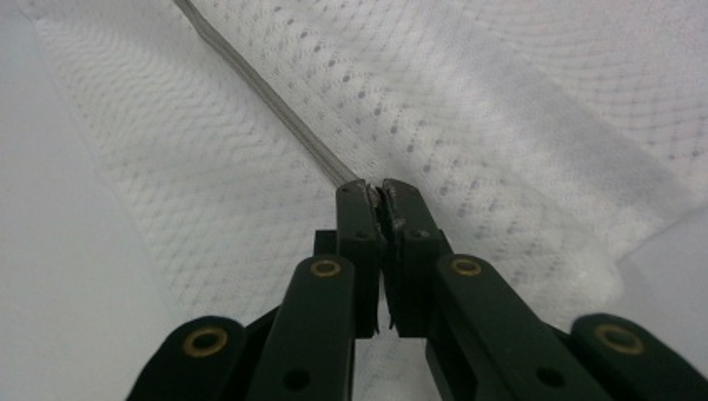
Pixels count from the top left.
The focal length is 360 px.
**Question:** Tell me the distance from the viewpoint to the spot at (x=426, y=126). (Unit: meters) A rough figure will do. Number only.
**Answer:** 0.13

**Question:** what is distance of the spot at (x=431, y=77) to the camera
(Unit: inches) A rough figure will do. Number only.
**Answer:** 6

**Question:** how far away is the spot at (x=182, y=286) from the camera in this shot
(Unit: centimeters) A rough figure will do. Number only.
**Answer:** 14

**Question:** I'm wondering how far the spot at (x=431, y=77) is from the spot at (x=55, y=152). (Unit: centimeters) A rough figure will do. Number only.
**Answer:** 18

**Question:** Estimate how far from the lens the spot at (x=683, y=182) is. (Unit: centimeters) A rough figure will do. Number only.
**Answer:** 11

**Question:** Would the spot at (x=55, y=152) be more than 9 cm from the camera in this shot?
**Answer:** yes

